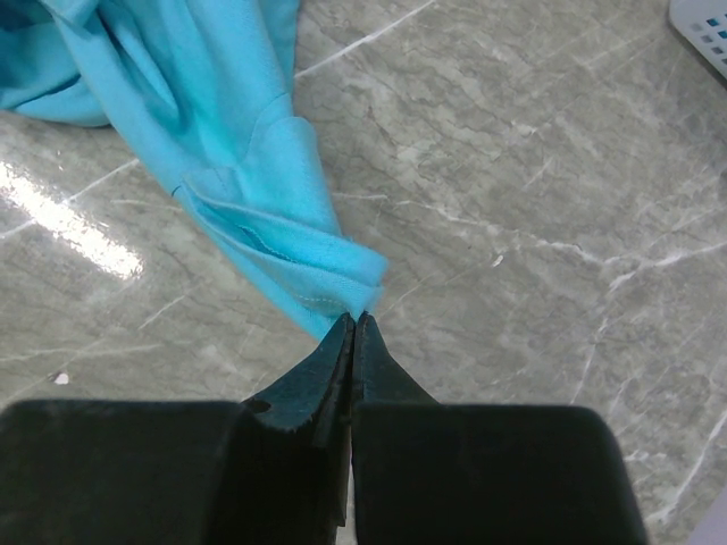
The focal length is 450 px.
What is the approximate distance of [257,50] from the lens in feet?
0.596

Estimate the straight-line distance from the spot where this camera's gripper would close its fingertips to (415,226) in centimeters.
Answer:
13.4

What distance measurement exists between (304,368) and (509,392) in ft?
0.761

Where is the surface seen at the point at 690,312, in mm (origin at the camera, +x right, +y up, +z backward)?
(227, -30, -315)

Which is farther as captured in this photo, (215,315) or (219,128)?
(215,315)

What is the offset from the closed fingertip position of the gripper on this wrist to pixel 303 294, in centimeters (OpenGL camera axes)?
(-1.8, 1.0, -0.5)

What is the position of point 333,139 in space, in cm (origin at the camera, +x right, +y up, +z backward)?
(-2.2, 7.6, -25.8)

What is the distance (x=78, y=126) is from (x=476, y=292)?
0.243 meters

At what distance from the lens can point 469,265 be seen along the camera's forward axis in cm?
28.1

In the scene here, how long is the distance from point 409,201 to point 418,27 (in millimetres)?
101

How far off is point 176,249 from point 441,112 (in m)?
0.173

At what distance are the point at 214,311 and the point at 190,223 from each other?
0.052 m

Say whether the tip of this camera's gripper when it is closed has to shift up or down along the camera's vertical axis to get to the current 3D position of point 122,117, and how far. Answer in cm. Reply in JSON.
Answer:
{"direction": "up", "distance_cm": 8.4}

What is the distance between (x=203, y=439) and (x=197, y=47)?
20.8cm

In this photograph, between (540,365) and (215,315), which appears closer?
(215,315)

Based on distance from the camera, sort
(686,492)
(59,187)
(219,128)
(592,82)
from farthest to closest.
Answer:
1. (686,492)
2. (592,82)
3. (59,187)
4. (219,128)

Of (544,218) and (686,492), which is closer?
(544,218)

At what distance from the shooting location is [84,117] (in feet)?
0.722

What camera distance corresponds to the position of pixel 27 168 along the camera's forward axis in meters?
0.231

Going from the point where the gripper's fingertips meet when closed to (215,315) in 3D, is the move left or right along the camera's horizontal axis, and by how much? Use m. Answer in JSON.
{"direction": "left", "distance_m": 0.085}

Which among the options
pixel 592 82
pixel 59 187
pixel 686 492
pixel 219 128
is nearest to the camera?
pixel 219 128

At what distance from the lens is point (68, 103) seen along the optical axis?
21.5 cm

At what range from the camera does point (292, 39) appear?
0.245 m

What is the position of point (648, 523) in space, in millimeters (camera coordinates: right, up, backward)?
(205, -188, -328)

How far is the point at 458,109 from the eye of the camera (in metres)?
0.270

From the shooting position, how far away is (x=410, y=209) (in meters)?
0.270

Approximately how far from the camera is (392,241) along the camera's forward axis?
0.886 feet
